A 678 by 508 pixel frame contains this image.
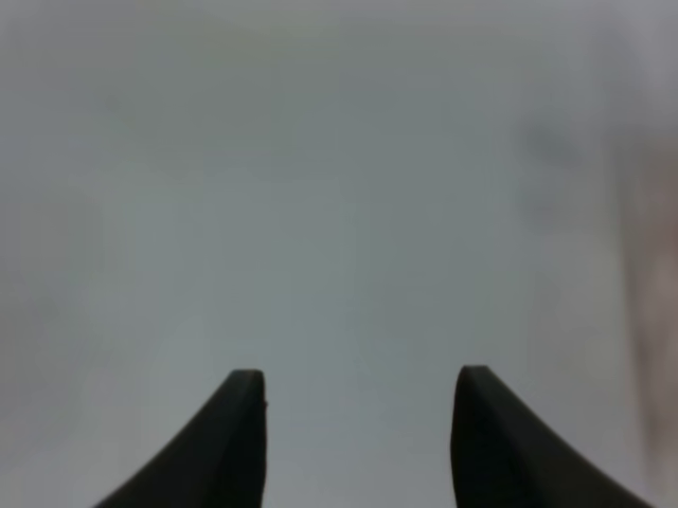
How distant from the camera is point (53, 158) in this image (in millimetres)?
241

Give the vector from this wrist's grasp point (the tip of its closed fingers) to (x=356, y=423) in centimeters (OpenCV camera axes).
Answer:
(0.1, 2.9, 10.3)

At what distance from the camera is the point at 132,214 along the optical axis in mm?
236

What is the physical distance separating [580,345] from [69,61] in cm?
22.3

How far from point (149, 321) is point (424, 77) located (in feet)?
0.472

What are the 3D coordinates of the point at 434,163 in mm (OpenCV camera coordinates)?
(35, -37, 251)

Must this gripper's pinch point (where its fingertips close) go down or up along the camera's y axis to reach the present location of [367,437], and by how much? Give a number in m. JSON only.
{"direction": "down", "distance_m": 0.033}

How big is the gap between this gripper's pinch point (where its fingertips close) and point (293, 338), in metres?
0.111

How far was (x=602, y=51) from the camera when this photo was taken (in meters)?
0.274

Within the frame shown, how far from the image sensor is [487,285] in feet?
0.780

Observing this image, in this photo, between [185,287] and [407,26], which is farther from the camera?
[407,26]

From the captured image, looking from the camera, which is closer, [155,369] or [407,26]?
[155,369]

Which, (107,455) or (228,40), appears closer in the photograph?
(107,455)

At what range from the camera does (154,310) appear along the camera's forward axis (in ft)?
0.761

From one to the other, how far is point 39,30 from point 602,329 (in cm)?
24.7

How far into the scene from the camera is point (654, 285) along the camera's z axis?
24.8 cm

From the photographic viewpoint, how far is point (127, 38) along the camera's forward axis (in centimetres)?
25.9

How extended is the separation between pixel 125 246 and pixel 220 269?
0.116 ft

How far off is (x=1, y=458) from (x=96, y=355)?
0.043 m

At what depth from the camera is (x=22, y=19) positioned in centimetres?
25.9

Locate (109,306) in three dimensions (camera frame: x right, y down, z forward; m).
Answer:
(-0.084, 0.018, 0.231)

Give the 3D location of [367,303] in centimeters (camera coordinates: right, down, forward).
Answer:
(0.8, 1.7, 23.5)

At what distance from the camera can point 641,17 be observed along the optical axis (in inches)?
11.19

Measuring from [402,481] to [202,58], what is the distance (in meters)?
0.178

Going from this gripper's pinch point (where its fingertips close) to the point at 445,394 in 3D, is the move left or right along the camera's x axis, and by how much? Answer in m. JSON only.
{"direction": "right", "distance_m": 0.033}
